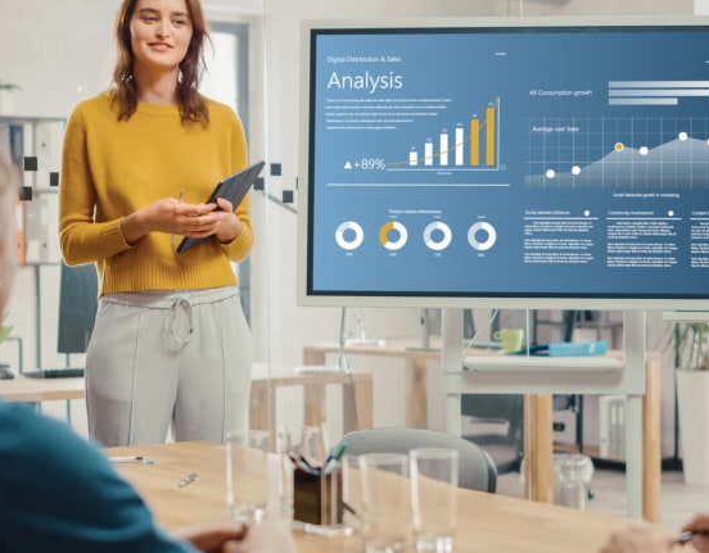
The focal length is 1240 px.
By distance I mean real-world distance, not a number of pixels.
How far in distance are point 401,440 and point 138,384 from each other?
851 millimetres

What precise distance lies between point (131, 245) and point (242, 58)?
85.5 inches

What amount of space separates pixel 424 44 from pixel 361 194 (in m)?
0.45

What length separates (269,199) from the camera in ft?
17.3

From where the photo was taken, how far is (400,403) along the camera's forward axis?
5.57 metres

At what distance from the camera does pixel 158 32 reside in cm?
342

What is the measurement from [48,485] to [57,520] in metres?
0.03

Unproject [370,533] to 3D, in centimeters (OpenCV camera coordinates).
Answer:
(2, 36, 174)

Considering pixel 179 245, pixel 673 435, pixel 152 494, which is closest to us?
pixel 152 494

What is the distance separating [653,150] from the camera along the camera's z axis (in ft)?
11.1

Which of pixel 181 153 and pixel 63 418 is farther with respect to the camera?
pixel 63 418

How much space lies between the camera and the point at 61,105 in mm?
4985

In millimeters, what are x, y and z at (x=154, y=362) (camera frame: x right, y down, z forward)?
(-525, 226, 3263)

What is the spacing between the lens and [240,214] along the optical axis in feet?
11.5

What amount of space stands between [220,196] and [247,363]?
47cm

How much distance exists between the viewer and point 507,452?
18.8 ft

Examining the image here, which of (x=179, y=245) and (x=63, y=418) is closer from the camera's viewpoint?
(x=179, y=245)

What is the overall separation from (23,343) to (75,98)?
1.00 metres

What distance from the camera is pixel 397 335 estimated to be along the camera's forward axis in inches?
218

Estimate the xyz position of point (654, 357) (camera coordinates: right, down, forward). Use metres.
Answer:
(1.44, 0.39, 5.98)

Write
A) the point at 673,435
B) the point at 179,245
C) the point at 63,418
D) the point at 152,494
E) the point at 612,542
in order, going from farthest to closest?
the point at 673,435 > the point at 63,418 > the point at 179,245 > the point at 152,494 > the point at 612,542

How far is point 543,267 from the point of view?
339cm

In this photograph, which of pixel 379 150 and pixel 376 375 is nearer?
pixel 379 150
